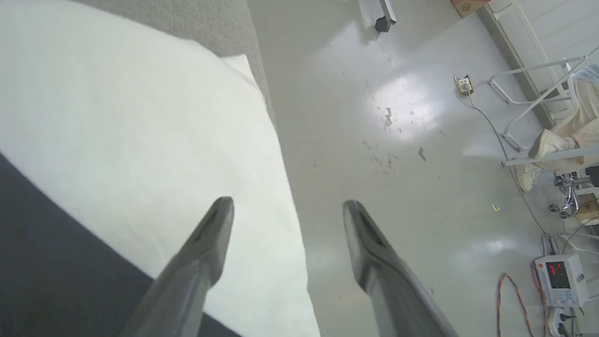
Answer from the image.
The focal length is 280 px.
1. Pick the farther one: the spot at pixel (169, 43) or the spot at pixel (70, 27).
the spot at pixel (169, 43)
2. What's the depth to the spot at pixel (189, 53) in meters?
0.202 meters
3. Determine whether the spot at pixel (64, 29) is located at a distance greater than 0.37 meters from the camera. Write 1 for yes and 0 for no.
0
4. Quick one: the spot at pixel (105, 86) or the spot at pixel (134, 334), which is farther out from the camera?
the spot at pixel (105, 86)
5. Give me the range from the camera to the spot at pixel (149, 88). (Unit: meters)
0.175 meters
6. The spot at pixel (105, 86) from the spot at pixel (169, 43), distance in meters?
0.058 meters
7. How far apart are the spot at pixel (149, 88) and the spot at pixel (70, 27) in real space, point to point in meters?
0.052 meters
